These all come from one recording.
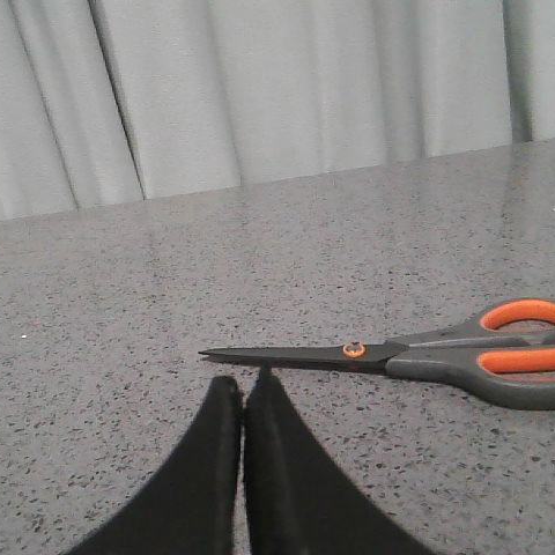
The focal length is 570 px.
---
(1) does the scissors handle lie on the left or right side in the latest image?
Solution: right
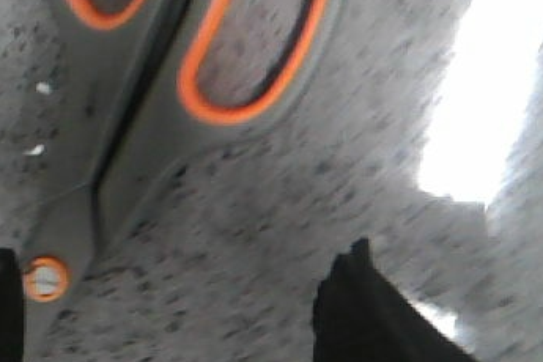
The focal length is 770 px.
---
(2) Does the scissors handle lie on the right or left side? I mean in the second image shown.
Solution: left
